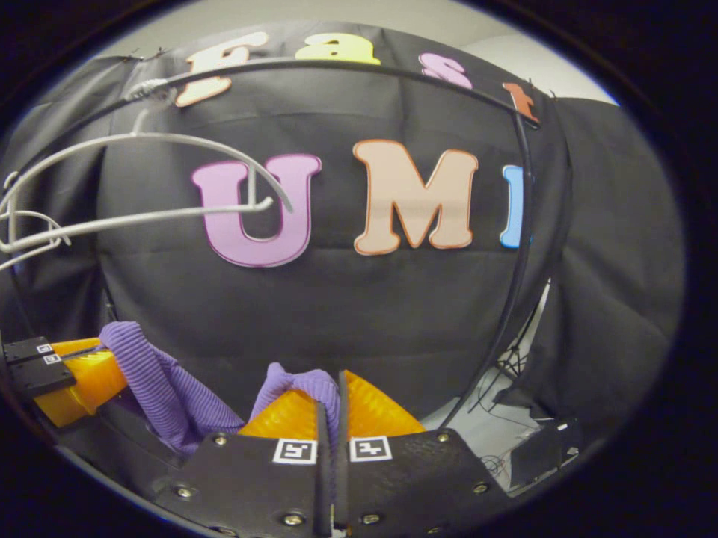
- From the spot at (518, 199), how far is the spot at (293, 250) in inches?
- approx. 26.5 in
- Please tell me the depth of the spot at (293, 250) as seen from the camera. Give it in inches.
- approx. 20.9 in
- Figure out whether the spot at (372, 101) or the spot at (396, 367) is nearer the camera.
- the spot at (372, 101)
- Assess if the spot at (395, 399) is at a larger distance from the camera than the spot at (518, 199). True or false?
- true
- I want to know how far the spot at (410, 300) is from the camera. Give it in inches.
- approx. 24.6 in
- Depth to the spot at (348, 340), please. Give it in inches.
- approx. 24.6 in
- How far is the spot at (410, 300) to the spot at (396, 367) in inches?
- approx. 10.2 in
